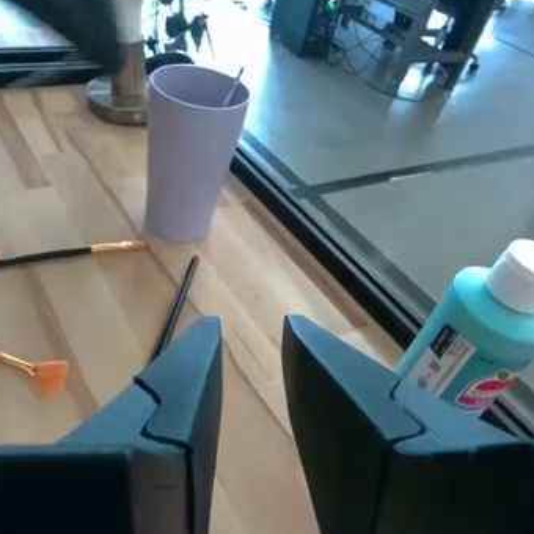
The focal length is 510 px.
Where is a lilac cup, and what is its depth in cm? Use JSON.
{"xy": [190, 154], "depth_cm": 38.2}
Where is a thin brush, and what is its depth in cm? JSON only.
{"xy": [175, 305], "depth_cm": 38.2}
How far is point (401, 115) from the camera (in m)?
2.994
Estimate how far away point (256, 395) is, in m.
0.339
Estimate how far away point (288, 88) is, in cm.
299.5
